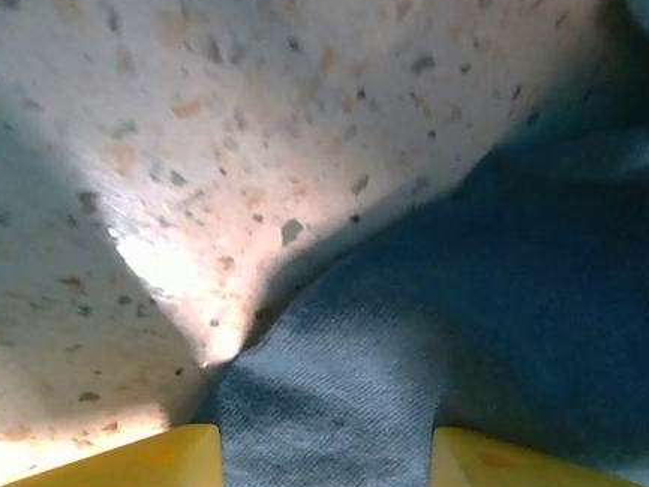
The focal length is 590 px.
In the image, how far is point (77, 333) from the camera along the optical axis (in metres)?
0.078

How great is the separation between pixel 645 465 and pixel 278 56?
6.6cm

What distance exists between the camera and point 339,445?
0.094 metres

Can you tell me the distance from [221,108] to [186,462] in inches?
1.79

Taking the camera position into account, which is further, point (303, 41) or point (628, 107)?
point (628, 107)

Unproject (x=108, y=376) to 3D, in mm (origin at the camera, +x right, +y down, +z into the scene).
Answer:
(-32, 20, 86)

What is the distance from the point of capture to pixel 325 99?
0.071 meters

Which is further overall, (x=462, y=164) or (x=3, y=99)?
(x=462, y=164)

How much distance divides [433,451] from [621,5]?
0.230 feet

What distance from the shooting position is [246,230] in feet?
0.260

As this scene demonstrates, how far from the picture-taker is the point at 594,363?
76 mm

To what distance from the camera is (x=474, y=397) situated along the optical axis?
0.081 metres

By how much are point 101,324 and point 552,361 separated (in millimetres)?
61

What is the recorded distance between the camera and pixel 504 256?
8.4 cm

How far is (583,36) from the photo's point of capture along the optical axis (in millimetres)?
82

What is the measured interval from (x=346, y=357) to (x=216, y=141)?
38 millimetres

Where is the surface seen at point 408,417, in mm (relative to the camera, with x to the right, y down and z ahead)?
(13, 26, 88)

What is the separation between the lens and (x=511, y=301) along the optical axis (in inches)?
3.18

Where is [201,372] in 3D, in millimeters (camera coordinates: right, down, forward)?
(-20, 21, 94)

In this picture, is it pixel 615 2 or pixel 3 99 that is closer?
pixel 3 99

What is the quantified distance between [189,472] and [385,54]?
58 mm
